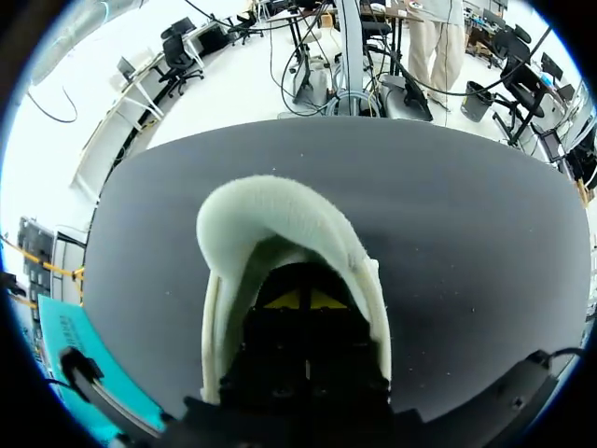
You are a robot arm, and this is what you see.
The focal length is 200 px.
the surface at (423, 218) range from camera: 0.143 m.
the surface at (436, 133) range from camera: 0.171 m.
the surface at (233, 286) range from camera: 0.079 m.
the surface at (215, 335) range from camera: 0.069 m.
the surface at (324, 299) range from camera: 0.087 m.
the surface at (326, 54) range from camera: 1.607 m.
